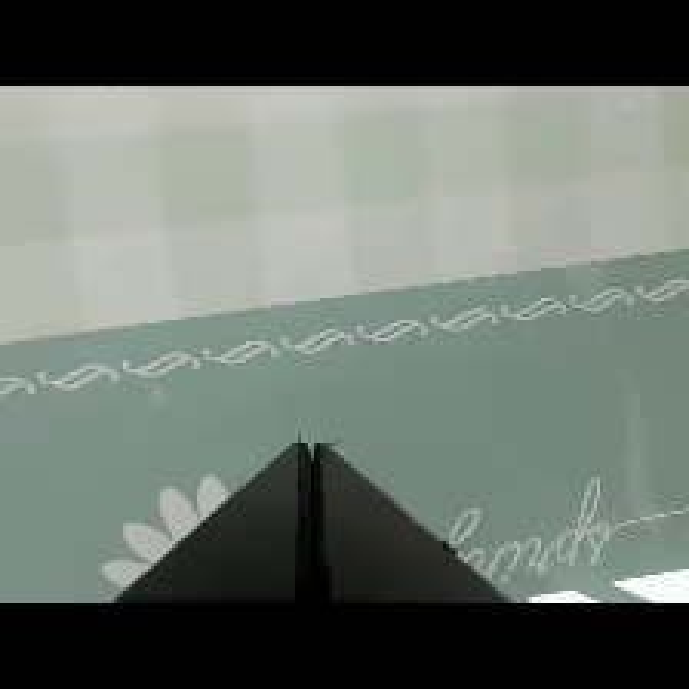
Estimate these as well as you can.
Say which is more distant from the camera: the surface at (662, 499) or the surface at (47, 124).

surface at (662, 499)

distance from camera to the surface at (552, 302) in centimeters? Round it.

35

Please determine how far apart the surface at (47, 124) and the surface at (496, 213) are. (Unit: centimeters) Round it.

20

From this vantage point, how far off is the surface at (269, 361) in centimeters? Round it.

33

does the camera sit more than 60 centimetres from the surface at (496, 213)
Answer yes or no.

No

How far off is the surface at (653, 164) from whoever took this picture in centimeters? Round it.

35

